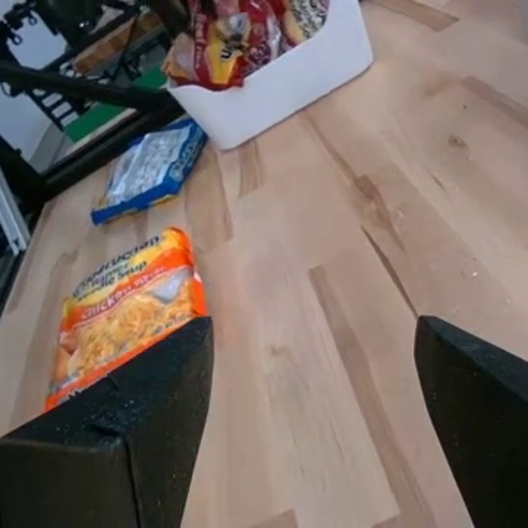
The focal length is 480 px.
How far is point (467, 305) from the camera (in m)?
0.233
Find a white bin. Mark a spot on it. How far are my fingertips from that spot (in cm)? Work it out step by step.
Where the fingertips would meet: at (326, 341), depth: about 10.9 cm
White bin: at (235, 112), depth: about 45.0 cm
Ahead = object depth - fingertip depth = 45.0 - 10.9 = 34.1 cm
Right of the fingertips: about -5.3 cm
Down from the fingertips: about -15.8 cm
Straight-line distance = sqrt(ahead^2 + right^2 + down^2) = sqrt(34.1^2 + (-5.3)^2 + (-15.8)^2) = 38.0 cm
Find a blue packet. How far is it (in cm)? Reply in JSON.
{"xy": [154, 166], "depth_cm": 49.8}
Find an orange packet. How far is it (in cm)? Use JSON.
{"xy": [138, 298], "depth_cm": 33.1}
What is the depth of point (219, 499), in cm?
22.9
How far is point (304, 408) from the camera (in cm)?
23.9
